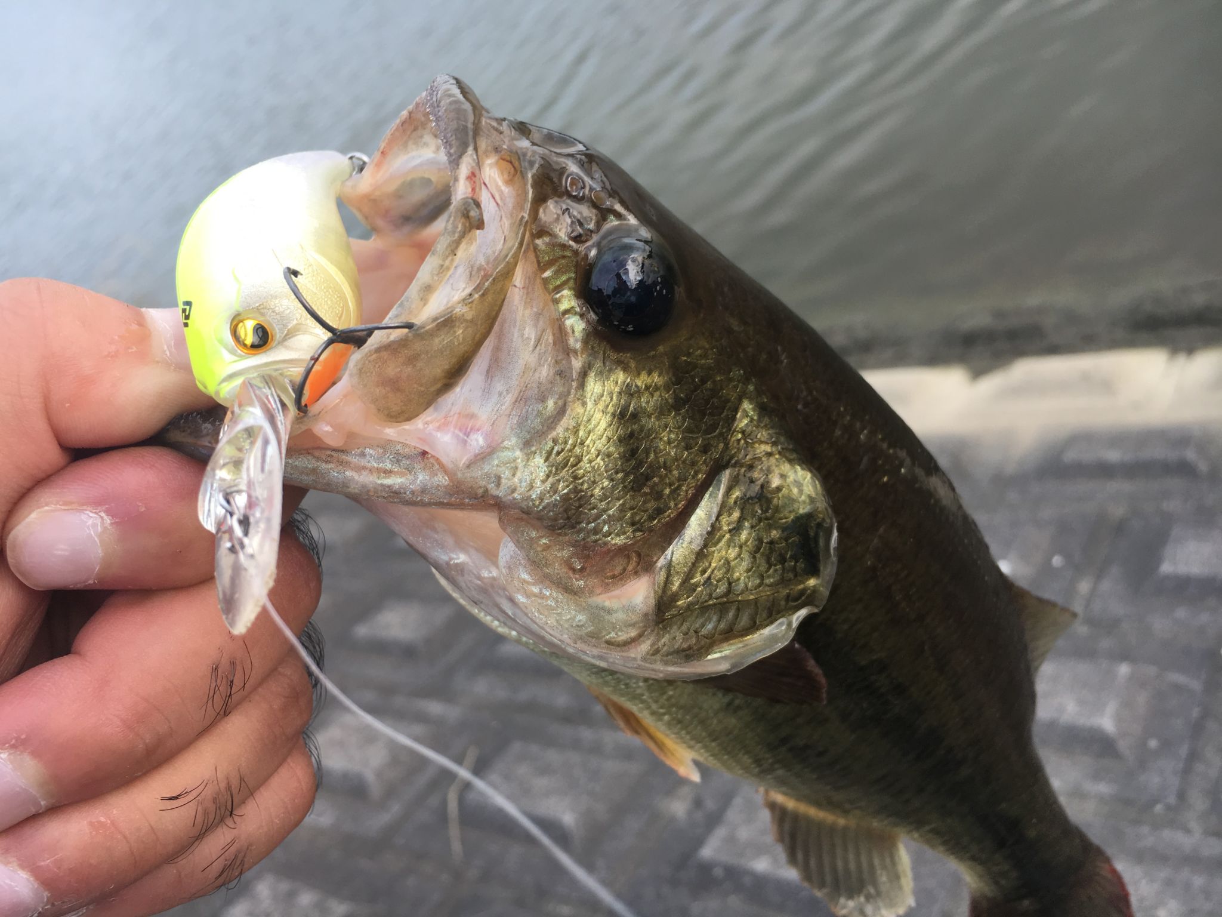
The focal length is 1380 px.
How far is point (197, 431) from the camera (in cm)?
22.7
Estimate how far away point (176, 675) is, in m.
0.231
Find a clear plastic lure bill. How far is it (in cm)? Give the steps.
Pixel: (247, 498)
Endpoints: (237, 632), (257, 375)
Span in the image = √((257 - 237)² + (632 - 375)²) = 258 px
True span ≈ 3.4 cm
Depth = focal length × true span / span in the image = 1380 × 3.4 / 258 = 18.2 cm
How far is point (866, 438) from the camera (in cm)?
24.9
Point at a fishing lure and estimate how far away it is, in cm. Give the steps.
Pixel: (265, 342)
Endpoints: (233, 628), (287, 156)
Span in the image = √((287 - 233)² + (628 - 156)²) = 475 px
True span ≈ 6.9 cm
Depth = focal length × true span / span in the image = 1380 × 6.9 / 475 = 20.0 cm
